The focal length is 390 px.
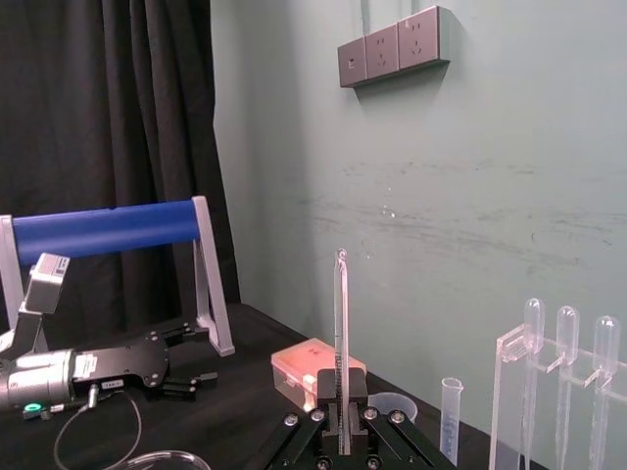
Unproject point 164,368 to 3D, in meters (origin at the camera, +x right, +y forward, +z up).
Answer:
(-0.174, 0.435, -0.145)

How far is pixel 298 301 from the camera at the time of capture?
126.7 cm

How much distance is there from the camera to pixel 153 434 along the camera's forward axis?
0.492m

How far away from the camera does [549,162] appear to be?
58.8 centimetres

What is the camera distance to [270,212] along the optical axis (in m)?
1.298

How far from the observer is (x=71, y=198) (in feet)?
3.728

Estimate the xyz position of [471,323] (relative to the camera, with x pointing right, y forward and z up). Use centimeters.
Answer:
(30.2, 75.4, -16.2)

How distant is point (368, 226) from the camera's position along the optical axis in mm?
936

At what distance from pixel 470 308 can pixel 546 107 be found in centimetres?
37.9

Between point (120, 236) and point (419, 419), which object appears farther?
point (120, 236)

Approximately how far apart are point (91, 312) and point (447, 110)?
1117 millimetres

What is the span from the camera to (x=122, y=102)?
1042 millimetres

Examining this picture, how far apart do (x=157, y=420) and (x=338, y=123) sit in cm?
73.9

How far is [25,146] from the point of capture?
108.9 centimetres

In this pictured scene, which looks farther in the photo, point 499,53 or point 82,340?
point 82,340

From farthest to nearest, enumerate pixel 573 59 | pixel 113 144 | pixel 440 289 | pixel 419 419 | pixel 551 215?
pixel 113 144 → pixel 440 289 → pixel 551 215 → pixel 573 59 → pixel 419 419

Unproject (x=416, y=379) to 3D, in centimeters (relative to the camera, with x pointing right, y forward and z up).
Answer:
(23.3, 90.3, -32.5)

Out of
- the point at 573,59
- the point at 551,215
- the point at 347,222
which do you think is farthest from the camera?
the point at 347,222

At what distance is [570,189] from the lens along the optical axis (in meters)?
0.572

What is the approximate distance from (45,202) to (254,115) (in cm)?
68.1

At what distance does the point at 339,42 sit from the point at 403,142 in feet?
0.995

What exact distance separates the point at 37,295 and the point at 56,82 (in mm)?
1024

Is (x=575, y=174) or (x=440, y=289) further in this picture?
(x=440, y=289)
